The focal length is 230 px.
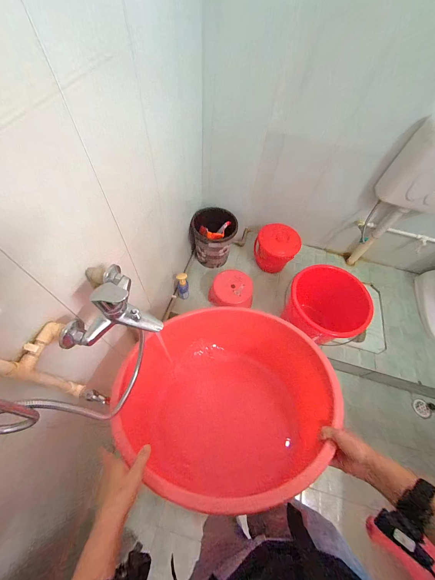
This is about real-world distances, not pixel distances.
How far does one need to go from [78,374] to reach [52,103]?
0.66 meters

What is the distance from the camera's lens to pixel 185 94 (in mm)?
968

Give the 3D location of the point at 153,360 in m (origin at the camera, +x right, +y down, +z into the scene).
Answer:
(-0.233, 0.255, 0.841)

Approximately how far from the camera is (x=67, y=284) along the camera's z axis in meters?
0.52

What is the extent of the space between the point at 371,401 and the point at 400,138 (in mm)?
1315

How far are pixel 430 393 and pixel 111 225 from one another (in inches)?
68.38

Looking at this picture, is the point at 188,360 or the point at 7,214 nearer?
the point at 7,214

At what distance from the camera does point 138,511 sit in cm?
98.1

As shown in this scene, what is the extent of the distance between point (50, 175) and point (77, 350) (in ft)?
1.62

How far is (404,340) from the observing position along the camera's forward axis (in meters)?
1.36

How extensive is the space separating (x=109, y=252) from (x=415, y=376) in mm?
1647

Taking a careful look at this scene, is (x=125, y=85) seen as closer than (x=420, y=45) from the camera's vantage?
Yes

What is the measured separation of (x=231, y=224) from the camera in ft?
4.56

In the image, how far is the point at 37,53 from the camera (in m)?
0.33

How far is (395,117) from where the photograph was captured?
1.03 metres

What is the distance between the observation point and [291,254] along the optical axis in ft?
4.73

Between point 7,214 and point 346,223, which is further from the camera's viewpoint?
point 346,223

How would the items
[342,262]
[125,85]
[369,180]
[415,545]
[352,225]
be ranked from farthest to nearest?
[342,262] → [352,225] → [369,180] → [125,85] → [415,545]

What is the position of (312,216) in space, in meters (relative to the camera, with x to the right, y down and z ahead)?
(0.619, -0.479, 1.520)

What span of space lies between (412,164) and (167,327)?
1.33 meters

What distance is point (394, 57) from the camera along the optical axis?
2.996ft

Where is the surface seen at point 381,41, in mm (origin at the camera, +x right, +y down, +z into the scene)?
(632, -961, 898)

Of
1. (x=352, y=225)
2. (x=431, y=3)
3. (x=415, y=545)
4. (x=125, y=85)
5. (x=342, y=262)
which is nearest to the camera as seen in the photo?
(x=415, y=545)
